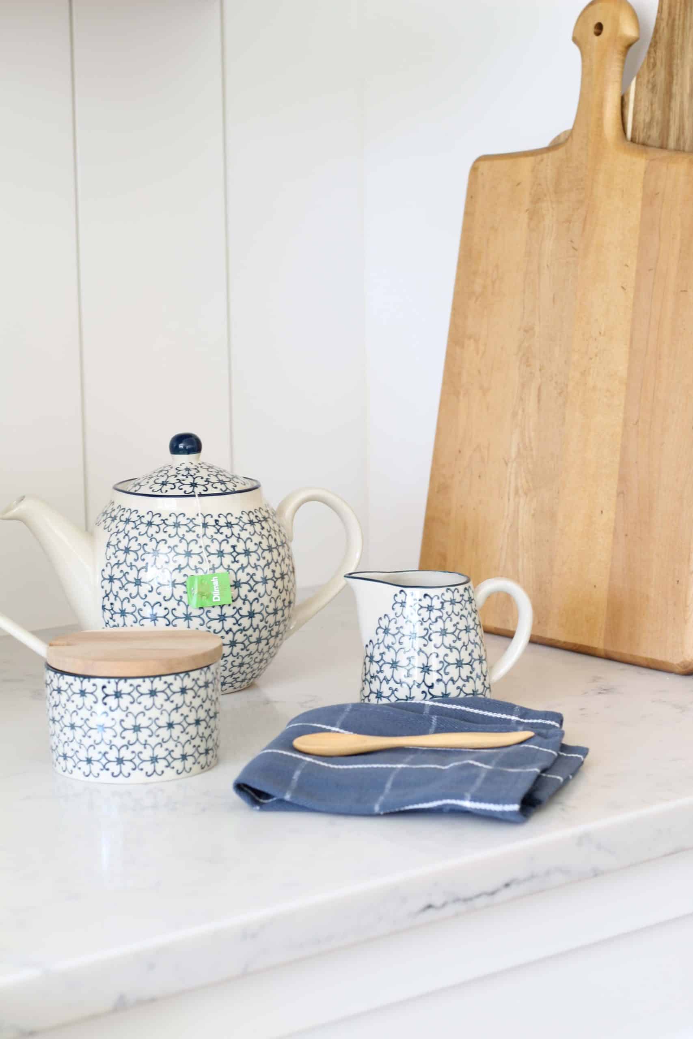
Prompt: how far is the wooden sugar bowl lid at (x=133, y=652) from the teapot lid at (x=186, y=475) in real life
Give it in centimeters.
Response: Around 18.7 cm, point to point.

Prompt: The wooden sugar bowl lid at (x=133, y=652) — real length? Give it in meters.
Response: About 0.107 m, I think.

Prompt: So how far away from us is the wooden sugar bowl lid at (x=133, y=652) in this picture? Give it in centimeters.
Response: Approximately 103.7 cm.

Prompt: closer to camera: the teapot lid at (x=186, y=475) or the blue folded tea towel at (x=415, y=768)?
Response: The blue folded tea towel is closest.

